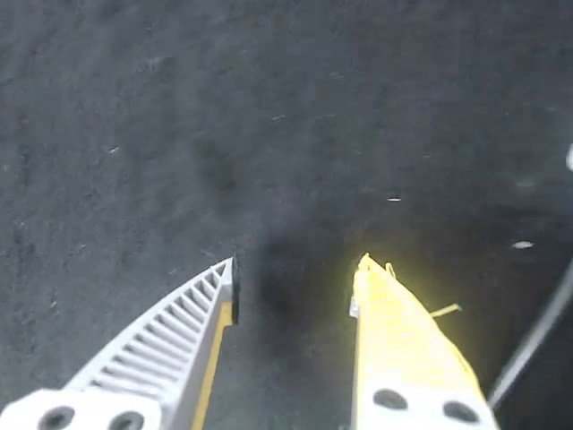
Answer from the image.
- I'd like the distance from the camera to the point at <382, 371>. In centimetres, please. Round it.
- about 8 cm
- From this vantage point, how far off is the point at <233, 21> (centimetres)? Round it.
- about 14 cm
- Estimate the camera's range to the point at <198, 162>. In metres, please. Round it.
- about 0.14 m
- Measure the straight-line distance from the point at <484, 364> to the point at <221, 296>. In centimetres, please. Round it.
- about 8 cm
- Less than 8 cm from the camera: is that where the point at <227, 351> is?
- no
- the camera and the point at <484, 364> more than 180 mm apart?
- no
